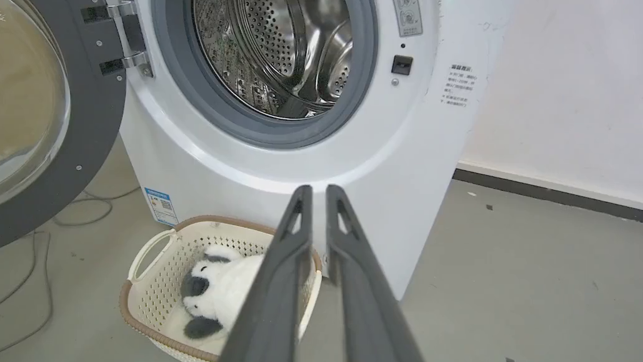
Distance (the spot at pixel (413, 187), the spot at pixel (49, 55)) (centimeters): 51.5
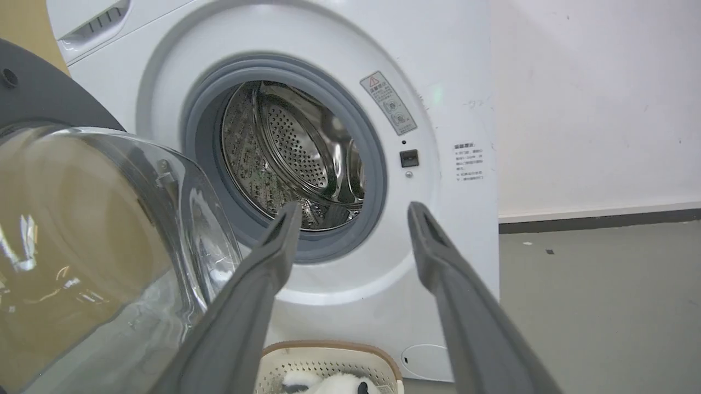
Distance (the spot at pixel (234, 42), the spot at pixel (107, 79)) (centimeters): 22.8
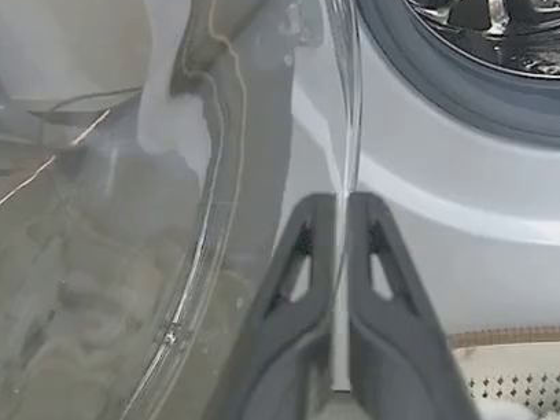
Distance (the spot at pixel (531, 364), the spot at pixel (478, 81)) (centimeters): 25.2
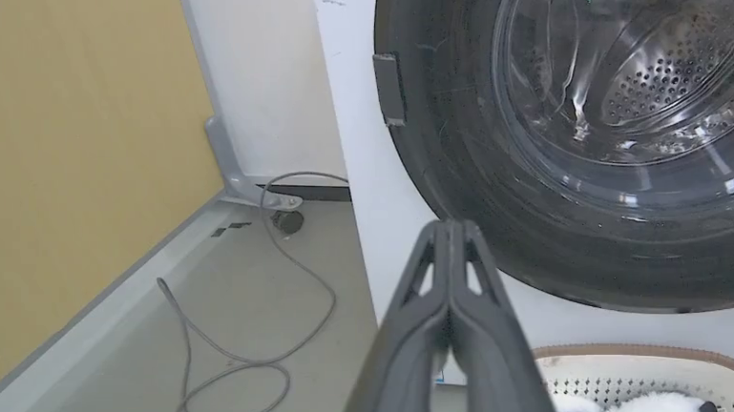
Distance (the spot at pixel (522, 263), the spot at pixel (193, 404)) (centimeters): 57.4
